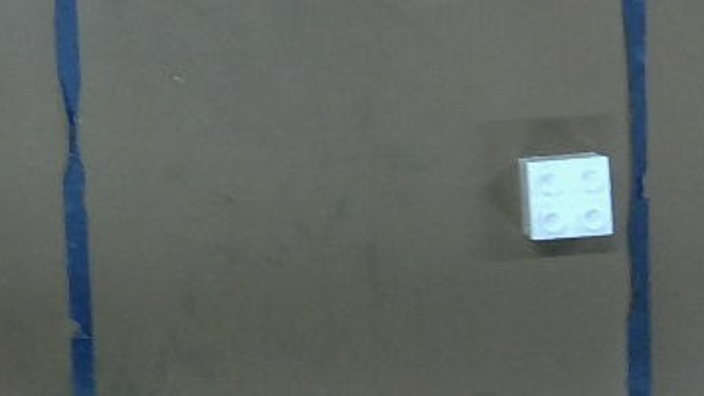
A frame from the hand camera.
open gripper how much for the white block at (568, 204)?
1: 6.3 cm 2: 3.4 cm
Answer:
2
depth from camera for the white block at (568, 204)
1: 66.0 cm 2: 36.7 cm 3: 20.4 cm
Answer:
2
